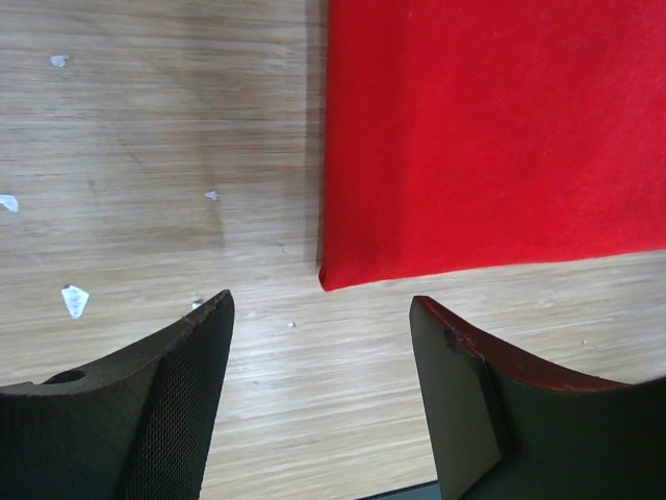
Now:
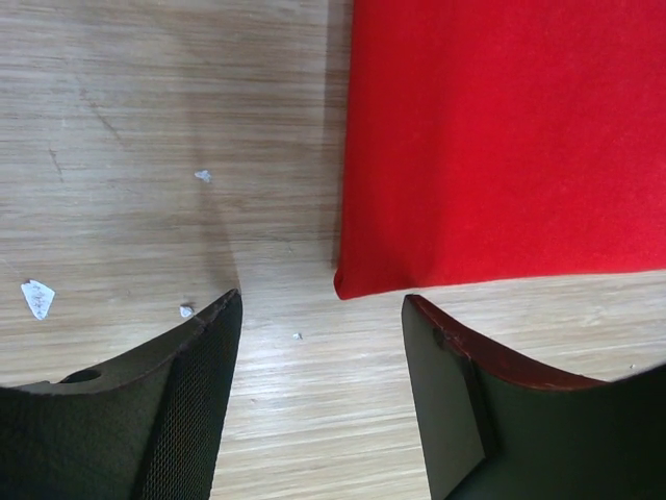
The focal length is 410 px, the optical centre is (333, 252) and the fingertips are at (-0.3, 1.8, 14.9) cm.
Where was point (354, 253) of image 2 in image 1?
[334, 253]
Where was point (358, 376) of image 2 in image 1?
[345, 358]
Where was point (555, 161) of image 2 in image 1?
[492, 173]
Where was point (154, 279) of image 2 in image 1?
[171, 281]
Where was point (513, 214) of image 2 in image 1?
[465, 216]
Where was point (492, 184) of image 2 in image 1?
[446, 193]
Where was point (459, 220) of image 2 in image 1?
[418, 222]
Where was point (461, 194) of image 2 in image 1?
[420, 202]
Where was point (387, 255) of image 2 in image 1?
[363, 254]
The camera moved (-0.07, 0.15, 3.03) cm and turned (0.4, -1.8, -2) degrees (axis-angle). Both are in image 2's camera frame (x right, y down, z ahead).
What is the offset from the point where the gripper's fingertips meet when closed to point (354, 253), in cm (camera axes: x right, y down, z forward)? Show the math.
In image 1: (334, 253)
Lens distortion: small
Without the rotation = (334, 253) rotated by (-0.4, 1.8, 2) degrees = (347, 256)
Disparity in x = 347 − 354 = -7 px, too small to triangulate
Estimated depth ≈ 14.3 cm
Right of the camera = (x − centre x) × depth ÷ focal length = (354 − 333) × 14.3 ÷ 410 = 0.7 cm
Down from the camera = (y − centre y) × depth ÷ focal length = (253 − 252) × 14.3 ÷ 410 = 0.0 cm
Offset = (right, down, depth) − fingertips = (0.7, 0.0, 14.3) − (-0.3, 1.8, 14.9) = (1.0, -1.8, -0.6) cm
Between the fingers? maybe
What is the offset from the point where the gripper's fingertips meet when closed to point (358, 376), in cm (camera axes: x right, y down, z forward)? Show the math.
In image 1: (345, 358)
Lens distortion: small
Without the rotation = (345, 358) rotated by (-0.4, 1.8, 2) degrees = (354, 362)
Disparity in y = 362 − 376 = -14 px
Pixels from centre = 362 − 252 = 110 px
Depth = (focal length × move down − pixels from centre × move ahead) ÷ disparity = (410 × 0.15 − 110 × 3.03) ÷ (-14) = (61.5 − 333.3) ÷ (-14) = -271.8 ÷ (-14) = 19.4 cm
Right of the camera = (x − centre x) × depth ÷ focal length = (358 − 333) × 19.4 ÷ 410 = 1.2 cm
Down from the camera = (y − centre y) × depth ÷ focal length = (376 − 252) × 19.4 ÷ 410 = 5.9 cm
Offset = (right, down, depth) − fingertips = (1.2, 5.9, 19.4) − (-0.3, 1.8, 14.9) = (1.5, 4.1, 4.5) cm
Between the fingers? no
